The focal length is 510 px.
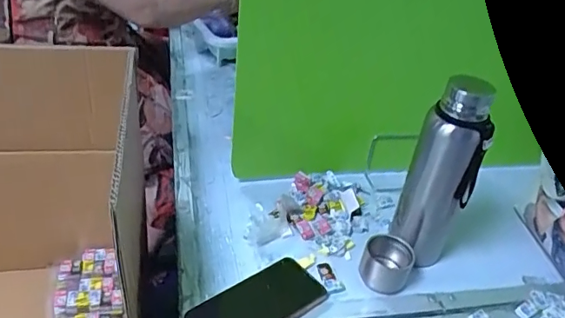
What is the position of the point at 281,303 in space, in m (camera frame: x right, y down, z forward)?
(-0.002, 0.192, 0.672)

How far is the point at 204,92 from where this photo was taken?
1.007m

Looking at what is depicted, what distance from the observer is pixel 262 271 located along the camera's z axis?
0.656 metres

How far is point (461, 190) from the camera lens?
0.619 metres

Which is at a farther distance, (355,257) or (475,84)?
(355,257)

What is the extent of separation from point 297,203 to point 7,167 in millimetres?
441

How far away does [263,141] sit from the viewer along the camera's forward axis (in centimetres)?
112.2

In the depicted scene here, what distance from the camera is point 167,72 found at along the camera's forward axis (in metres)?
1.194

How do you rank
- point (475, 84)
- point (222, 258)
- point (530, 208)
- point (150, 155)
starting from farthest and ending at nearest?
point (150, 155), point (530, 208), point (222, 258), point (475, 84)

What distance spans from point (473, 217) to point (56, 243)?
697 mm

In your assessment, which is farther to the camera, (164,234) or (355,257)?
(164,234)

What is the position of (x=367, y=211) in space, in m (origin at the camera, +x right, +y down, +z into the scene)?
(0.129, 0.080, 0.773)

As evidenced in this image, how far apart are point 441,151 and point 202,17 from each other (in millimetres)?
681

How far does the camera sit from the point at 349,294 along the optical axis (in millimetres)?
646

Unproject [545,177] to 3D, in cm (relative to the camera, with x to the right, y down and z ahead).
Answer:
(35.8, 2.5, 69.1)

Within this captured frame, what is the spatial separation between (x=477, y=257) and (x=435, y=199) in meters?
0.140

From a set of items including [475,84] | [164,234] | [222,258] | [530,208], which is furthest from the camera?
[164,234]

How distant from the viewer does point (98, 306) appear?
0.787 m

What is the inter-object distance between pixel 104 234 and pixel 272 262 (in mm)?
370

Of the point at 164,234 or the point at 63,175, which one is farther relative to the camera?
the point at 164,234

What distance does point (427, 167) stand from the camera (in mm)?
636

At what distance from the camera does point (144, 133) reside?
1.135m

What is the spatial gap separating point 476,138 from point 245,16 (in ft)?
1.287
